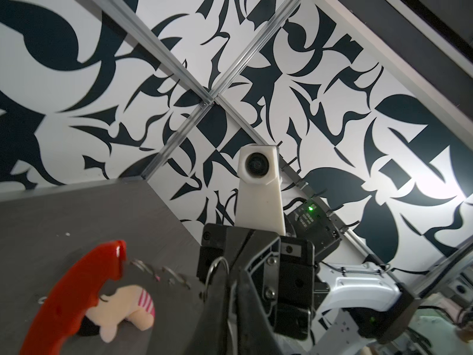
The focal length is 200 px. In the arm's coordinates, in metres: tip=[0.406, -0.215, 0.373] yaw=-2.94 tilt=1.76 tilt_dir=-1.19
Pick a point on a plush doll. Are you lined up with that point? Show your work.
Plush doll: at (129, 305)
Where the gripper would land if lowered straight down: below the image
Error right in the image ~ 0.016 m
Error up in the image ~ 0.219 m
Image right, in the arm's axes = (cos(yaw), sin(yaw)) = (cos(-2.94), sin(-2.94)) = (-0.980, -0.200)
Image up, in the arm's axes = (-sin(yaw), cos(yaw)) = (0.200, -0.980)
Move = error right * image right + error up * image up = 0.016 * (-0.980, -0.200) + 0.219 * (0.200, -0.980) = (0.028, -0.218) m
Target = tip + move = (0.406, -0.215) + (0.028, -0.218) = (0.434, -0.433) m
Distance to move = sqrt(0.028**2 + (-0.218)**2) = 0.220 m
Lined up (within 0.02 m)? 0.220 >= 0.02, so no
